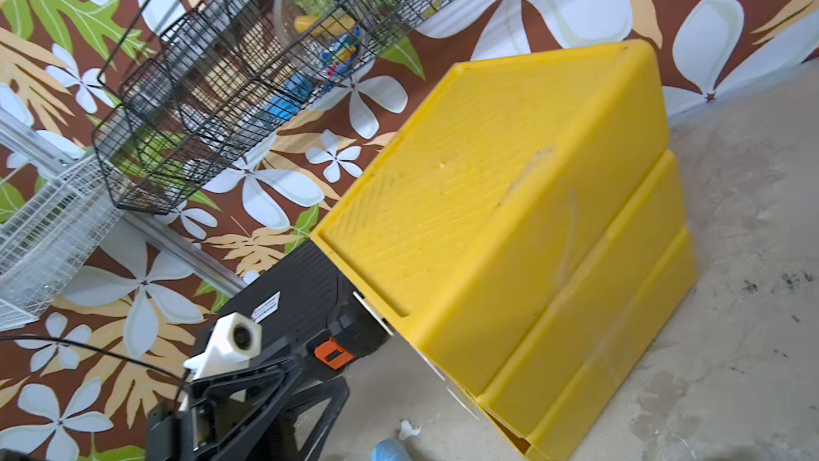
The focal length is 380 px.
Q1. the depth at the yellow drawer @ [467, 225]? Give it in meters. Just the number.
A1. 0.218

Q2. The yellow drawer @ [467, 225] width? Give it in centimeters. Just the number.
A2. 20.0

